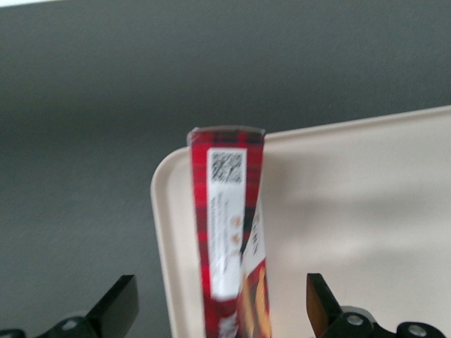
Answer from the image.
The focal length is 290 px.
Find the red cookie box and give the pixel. [228, 239]
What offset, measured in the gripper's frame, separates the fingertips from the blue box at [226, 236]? Not found
